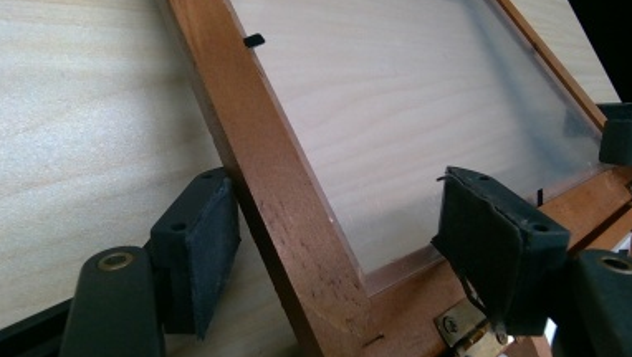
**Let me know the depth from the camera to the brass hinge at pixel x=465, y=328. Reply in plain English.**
3.6 inches or so.

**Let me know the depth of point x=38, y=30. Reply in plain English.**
4.1 inches or so.

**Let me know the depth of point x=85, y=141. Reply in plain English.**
4.0 inches or so.

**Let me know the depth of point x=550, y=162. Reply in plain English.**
10.3 inches or so.

